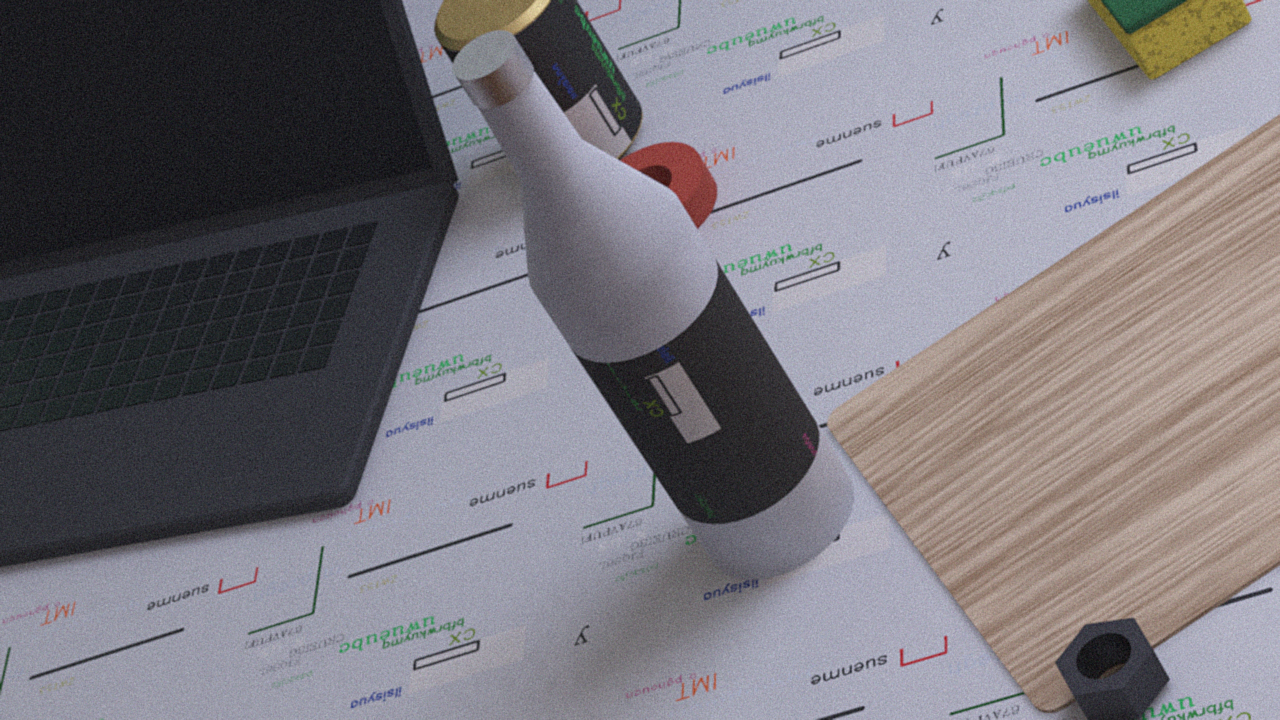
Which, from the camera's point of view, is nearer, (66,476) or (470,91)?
(470,91)

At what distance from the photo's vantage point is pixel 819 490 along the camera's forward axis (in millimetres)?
1720

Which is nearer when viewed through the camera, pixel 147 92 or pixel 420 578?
pixel 420 578

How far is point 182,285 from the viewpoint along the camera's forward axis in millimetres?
2106

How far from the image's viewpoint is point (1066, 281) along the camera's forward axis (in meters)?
1.783

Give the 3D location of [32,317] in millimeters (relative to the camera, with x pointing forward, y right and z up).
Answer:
(2154, -349, 24)

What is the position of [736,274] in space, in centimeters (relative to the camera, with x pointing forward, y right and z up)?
(190.6, 4.9, 4.3)

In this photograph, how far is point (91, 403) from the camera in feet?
6.776

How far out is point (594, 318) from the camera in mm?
1630

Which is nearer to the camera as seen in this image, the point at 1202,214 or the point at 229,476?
the point at 1202,214

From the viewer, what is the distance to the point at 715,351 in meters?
1.656

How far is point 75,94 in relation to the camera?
7.012 ft

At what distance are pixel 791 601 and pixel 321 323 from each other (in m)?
0.408

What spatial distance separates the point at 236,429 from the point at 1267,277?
1.880ft

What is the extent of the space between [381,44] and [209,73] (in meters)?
0.112

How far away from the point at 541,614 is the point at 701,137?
0.330 m

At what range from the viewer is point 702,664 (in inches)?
67.53
